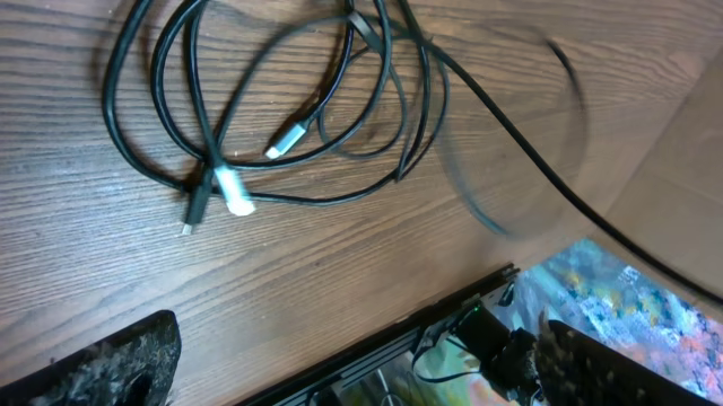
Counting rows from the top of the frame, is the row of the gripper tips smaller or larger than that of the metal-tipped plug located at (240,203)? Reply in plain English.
The row number is larger for the gripper tips.
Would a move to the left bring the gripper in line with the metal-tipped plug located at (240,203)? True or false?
True
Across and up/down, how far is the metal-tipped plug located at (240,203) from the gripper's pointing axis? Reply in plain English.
The in-plane displacement from the gripper axis to the metal-tipped plug located at (240,203) amounts to 7.5 cm left and 2.7 cm down.
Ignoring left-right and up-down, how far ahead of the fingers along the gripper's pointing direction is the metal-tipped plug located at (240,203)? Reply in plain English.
The forward distance from the fingertips along the approach axis to the metal-tipped plug located at (240,203) is 13.2 cm.
